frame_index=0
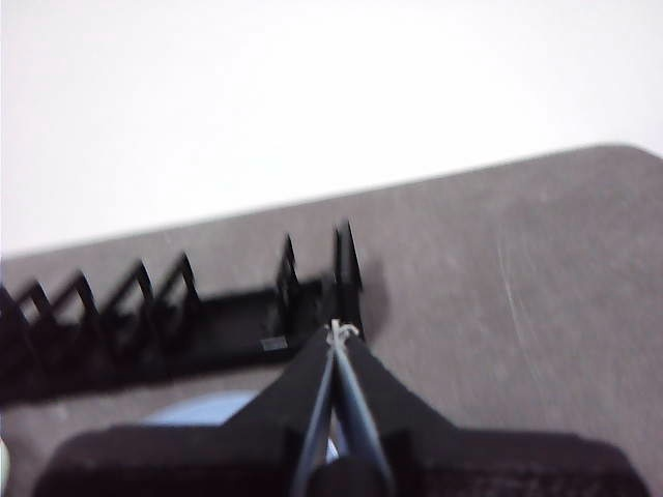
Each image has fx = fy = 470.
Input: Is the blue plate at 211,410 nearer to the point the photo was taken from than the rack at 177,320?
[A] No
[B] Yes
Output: B
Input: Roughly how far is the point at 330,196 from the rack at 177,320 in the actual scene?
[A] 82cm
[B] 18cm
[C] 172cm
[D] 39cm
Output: D
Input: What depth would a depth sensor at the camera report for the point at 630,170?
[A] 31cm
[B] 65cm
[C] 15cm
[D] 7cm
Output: B
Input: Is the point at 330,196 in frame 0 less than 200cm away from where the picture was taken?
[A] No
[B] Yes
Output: B
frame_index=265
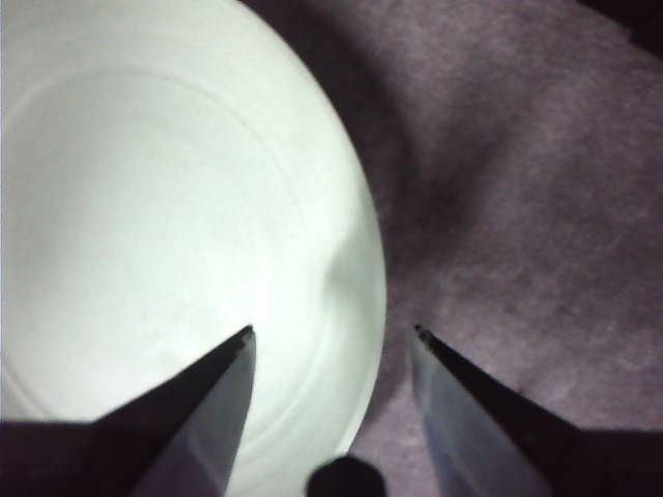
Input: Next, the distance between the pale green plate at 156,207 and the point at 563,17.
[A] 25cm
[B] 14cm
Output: B
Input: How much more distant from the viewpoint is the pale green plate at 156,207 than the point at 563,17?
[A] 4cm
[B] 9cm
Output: A
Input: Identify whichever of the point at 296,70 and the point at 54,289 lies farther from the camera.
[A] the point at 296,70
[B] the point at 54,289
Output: B
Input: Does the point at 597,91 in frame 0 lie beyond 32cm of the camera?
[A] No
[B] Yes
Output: B
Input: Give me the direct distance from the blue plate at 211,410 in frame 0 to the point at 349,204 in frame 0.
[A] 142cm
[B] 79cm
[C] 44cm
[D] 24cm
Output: C
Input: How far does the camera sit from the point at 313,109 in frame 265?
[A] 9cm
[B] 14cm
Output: B
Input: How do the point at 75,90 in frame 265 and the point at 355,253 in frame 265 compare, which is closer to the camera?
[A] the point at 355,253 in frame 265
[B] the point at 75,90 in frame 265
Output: A
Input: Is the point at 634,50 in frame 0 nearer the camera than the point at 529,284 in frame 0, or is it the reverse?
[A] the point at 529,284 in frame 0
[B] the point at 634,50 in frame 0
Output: A
